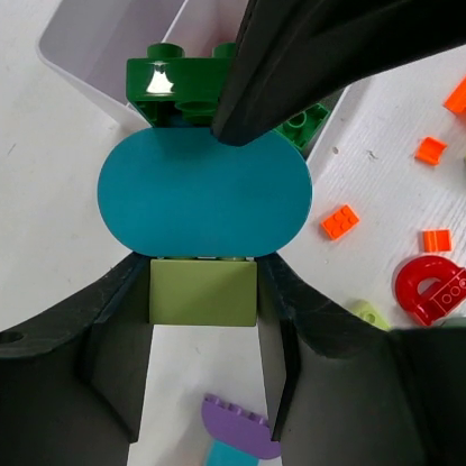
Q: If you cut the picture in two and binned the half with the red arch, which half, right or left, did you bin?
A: Right.
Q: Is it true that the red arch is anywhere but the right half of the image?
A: No.
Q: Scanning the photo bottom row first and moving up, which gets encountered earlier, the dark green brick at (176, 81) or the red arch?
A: The red arch.
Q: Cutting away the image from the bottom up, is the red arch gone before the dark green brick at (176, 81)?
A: Yes.
